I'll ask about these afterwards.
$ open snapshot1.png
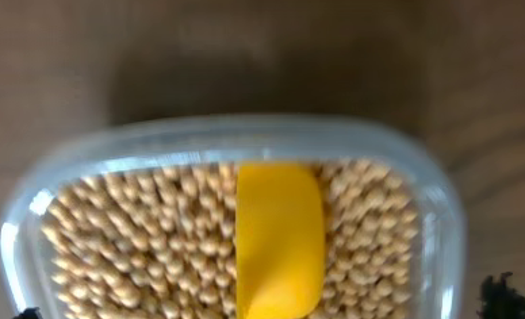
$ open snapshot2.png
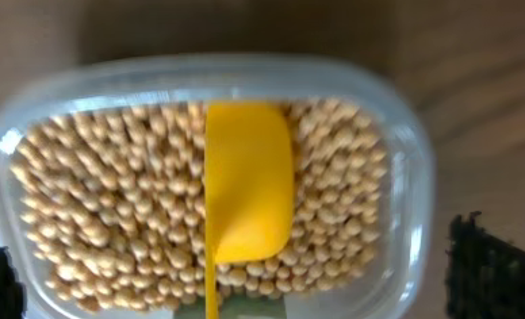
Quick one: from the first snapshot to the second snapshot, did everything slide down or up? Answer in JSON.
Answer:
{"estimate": "up"}
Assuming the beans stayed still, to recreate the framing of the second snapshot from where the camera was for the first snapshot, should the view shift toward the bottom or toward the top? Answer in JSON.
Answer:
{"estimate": "toward the bottom"}
